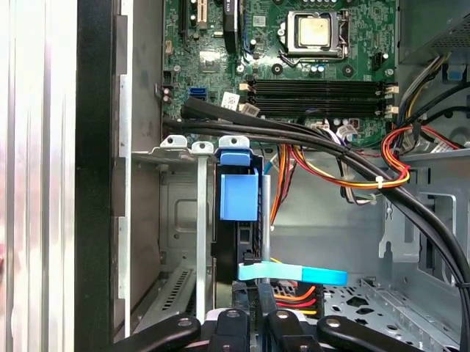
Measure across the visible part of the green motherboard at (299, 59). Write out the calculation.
Physical size: about 24.4 cm
Endpoints: (164, 59), (393, 59)
Size in pixels = 393 - 164 = 229 px
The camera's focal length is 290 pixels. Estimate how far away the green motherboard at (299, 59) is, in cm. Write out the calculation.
Depth = focal length * physical size / size in pixels = 290 * 24.4 / 229 = 30.9 cm
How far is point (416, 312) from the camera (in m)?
0.26
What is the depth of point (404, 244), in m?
0.26
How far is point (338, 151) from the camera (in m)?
0.25
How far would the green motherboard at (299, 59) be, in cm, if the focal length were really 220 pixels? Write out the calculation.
Depth = focal length * physical size / size in pixels = 220 * 24.4 / 229 = 23.4 cm
